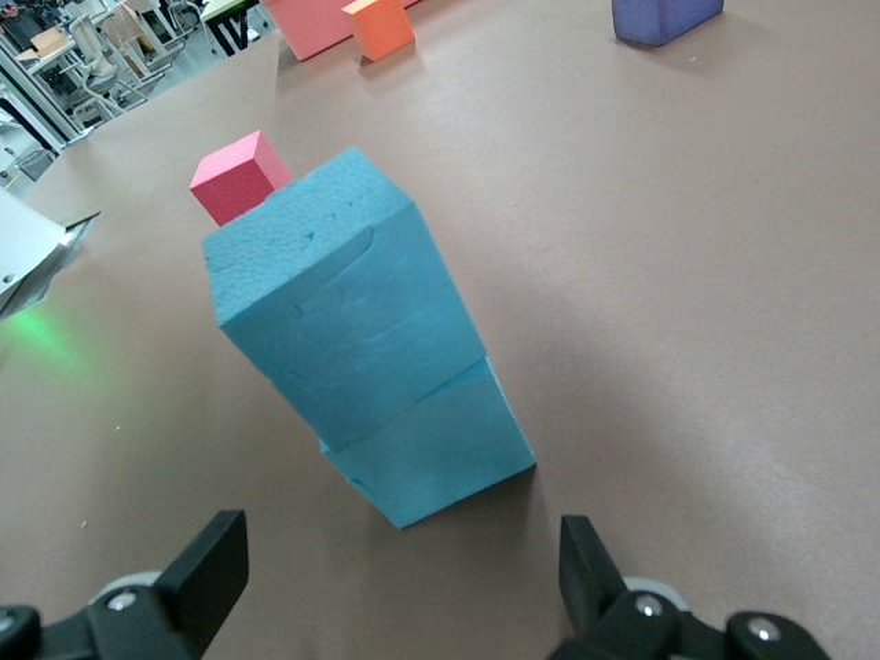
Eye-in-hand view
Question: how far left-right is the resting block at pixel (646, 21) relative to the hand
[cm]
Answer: 17.1 cm right

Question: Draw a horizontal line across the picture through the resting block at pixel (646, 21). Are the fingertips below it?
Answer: yes

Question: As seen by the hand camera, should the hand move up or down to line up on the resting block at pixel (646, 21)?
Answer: up

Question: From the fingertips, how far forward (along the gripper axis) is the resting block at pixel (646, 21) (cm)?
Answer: 27.7 cm

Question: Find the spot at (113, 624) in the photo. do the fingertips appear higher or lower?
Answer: higher

